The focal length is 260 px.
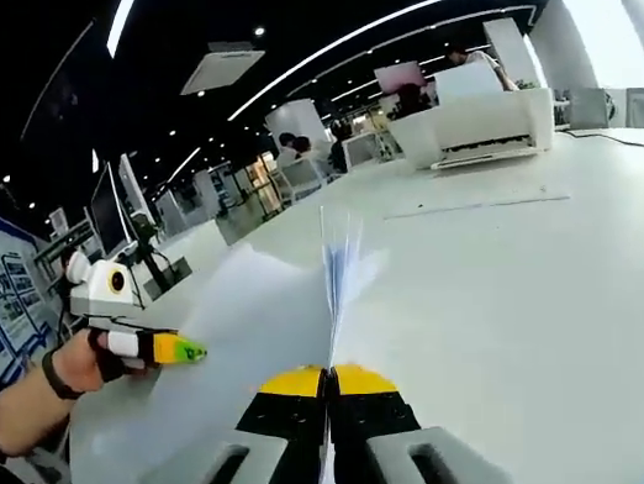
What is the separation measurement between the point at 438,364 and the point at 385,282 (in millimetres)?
115

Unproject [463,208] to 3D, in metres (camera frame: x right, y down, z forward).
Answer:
(0.195, -0.048, 0.321)

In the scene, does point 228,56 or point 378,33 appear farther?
point 378,33

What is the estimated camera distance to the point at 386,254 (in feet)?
0.95

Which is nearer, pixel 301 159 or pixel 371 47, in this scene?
pixel 301 159

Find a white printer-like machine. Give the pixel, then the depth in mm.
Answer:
(480,124), 484 mm

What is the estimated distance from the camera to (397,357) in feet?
0.50

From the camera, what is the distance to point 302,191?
3015 mm

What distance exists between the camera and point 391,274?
249 mm

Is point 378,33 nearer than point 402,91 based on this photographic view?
No

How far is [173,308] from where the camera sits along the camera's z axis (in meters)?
0.42

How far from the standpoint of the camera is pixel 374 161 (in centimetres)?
262.4

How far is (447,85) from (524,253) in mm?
763

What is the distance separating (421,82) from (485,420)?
332.2cm

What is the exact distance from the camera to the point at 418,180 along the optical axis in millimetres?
546

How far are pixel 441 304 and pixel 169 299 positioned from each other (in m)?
0.52

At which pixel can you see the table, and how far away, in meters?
[523,283], 0.152 meters

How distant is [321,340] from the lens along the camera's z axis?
0.650 ft

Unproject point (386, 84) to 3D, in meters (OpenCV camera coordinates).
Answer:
(0.741, -1.836, 2.558)
